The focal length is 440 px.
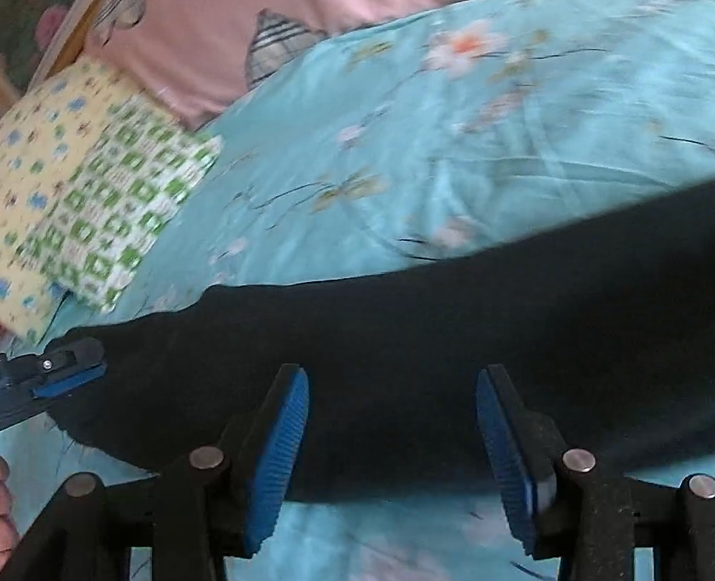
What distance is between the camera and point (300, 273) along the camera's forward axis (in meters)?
0.347

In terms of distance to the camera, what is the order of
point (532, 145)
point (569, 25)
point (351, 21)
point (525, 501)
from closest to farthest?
point (525, 501)
point (532, 145)
point (569, 25)
point (351, 21)

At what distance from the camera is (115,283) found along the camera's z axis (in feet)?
1.903

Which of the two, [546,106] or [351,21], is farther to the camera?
[351,21]

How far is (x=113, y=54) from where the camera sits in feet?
2.131

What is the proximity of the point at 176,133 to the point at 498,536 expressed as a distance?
0.730 m

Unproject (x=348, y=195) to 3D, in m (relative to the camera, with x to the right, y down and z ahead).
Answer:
(-0.009, -0.082, 0.378)

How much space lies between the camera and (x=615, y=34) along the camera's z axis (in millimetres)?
278

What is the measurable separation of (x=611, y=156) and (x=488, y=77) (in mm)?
206

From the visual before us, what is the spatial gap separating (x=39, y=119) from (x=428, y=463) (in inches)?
33.52

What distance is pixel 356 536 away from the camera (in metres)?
0.181

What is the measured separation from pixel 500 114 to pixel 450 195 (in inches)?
3.69

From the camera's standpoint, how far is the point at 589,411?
13.0 centimetres

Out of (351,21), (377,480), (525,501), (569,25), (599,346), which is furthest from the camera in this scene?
(351,21)

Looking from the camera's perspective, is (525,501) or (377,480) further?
(377,480)

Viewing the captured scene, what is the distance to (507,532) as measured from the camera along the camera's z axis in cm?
13.4

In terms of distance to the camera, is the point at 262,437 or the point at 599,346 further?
the point at 599,346

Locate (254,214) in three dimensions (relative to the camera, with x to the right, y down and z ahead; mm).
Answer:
(-112, -81, 465)

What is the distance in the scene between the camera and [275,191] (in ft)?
1.545

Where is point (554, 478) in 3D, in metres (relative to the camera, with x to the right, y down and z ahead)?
(0.035, 0.035, 0.070)

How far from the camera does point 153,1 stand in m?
0.555

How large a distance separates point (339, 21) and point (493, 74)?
11.31 inches

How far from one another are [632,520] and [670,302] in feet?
0.329
